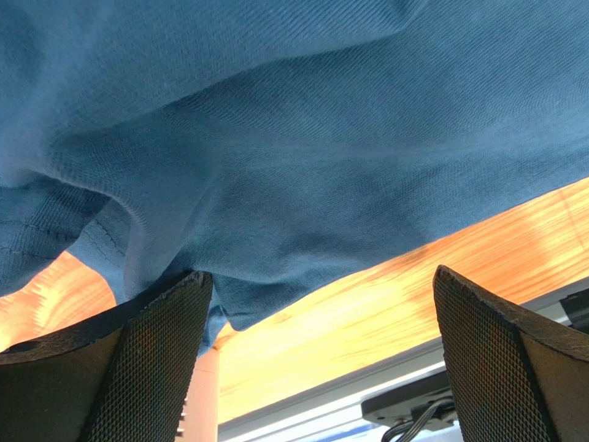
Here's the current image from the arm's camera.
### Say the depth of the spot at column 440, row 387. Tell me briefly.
It's about 24.0 cm away.

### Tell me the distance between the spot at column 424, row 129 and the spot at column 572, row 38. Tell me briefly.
Around 4.0 cm.

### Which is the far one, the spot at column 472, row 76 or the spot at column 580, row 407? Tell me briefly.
It's the spot at column 472, row 76.

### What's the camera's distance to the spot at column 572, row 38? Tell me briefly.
About 9.1 cm from the camera.

